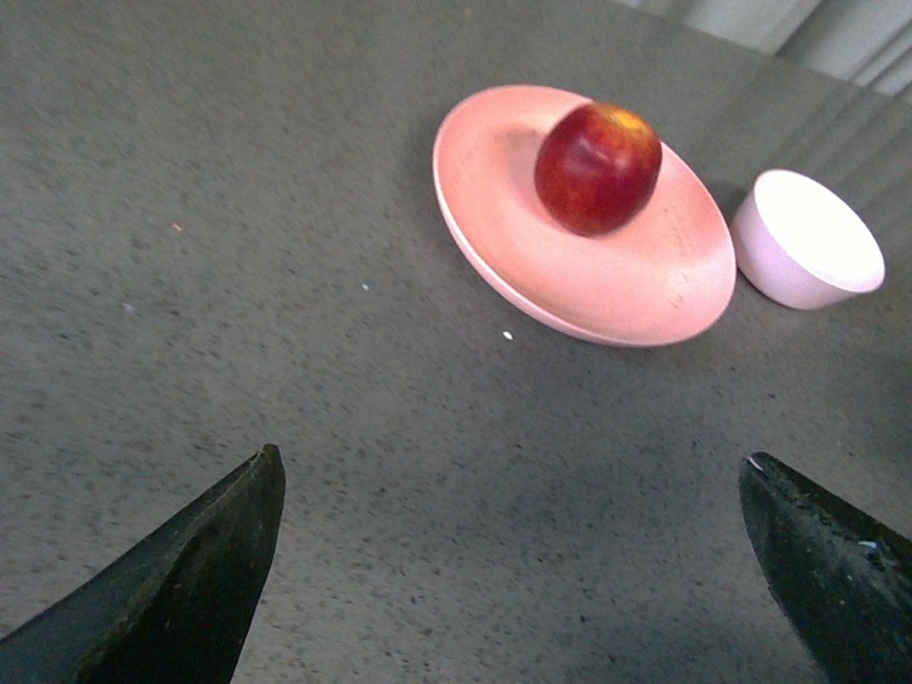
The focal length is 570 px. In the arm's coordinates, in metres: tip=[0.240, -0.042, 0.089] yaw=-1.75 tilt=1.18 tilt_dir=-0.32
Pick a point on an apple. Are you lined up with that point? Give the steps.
Apple: at (600, 157)
Spot straight below the gripper: (334, 631)
Gap right in the picture ≈ 0.110 m
Gap up in the picture ≈ 0.255 m
Picture right, in the arm's axes = (cos(yaw), sin(yaw)) = (cos(-1.75), sin(-1.75)) = (-0.178, -0.984)
Picture up, in the arm's axes = (-sin(yaw), cos(yaw)) = (0.984, -0.178)
Move = gap right · picture right + gap up · picture up = 0.110 · (-0.178, -0.984) + 0.255 · (0.984, -0.178) = (0.231, -0.154) m
New position = tip + move = (0.240, -0.042) + (0.231, -0.154) = (0.471, -0.196) m
Distance to move = √(0.231² + (-0.154)²) = 0.278 m
Lined up (within 0.02 m)? 0.278 ≥ 0.02, so no
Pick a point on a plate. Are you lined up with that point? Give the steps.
Plate: at (650, 284)
Spot straight below the gripper: (334, 631)
Gap right in the picture ≈ 0.182 m
Gap up in the picture ≈ 0.226 m
Picture right, in the arm's axes = (cos(yaw), sin(yaw)) = (cos(-1.75), sin(-1.75)) = (-0.178, -0.984)
Picture up, in the arm's axes = (-sin(yaw), cos(yaw)) = (0.984, -0.178)
Move = gap right · picture right + gap up · picture up = 0.182 · (-0.178, -0.984) + 0.226 · (0.984, -0.178) = (0.190, -0.219) m
New position = tip + move = (0.240, -0.042) + (0.190, -0.219) = (0.430, -0.261) m
Distance to move = √(0.190² + (-0.219)²) = 0.290 m
Lined up (within 0.02 m)? 0.290 ≥ 0.02, so no
